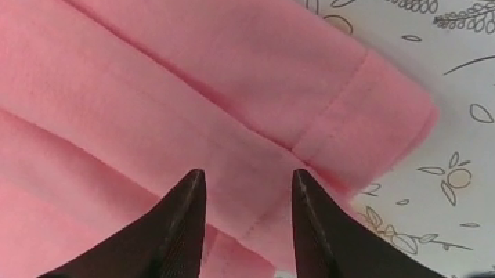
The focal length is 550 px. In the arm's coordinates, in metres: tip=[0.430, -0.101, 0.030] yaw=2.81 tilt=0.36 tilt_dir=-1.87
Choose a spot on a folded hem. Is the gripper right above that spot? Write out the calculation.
Folded hem: at (17, 49)
Spot straight below the gripper: (247, 163)
Error right in the picture ≈ -0.061 m
Error up in the picture ≈ 0.033 m
Picture right, in the arm's axes = (cos(yaw), sin(yaw)) = (cos(2.81), sin(2.81)) = (-0.946, 0.326)
Picture up, in the arm's axes = (-sin(yaw), cos(yaw)) = (-0.326, -0.946)
Move = error right · picture right + error up · picture up = -0.061 · (-0.946, 0.326) + 0.033 · (-0.326, -0.946) = (0.047, -0.051) m
Target = tip + move = (0.430, -0.101) + (0.047, -0.051) = (0.477, -0.152) m
Length of the move = √(0.047² + (-0.051)²) = 0.069 m
Lined up (within 0.02 m)? 0.069 ≥ 0.02, so no
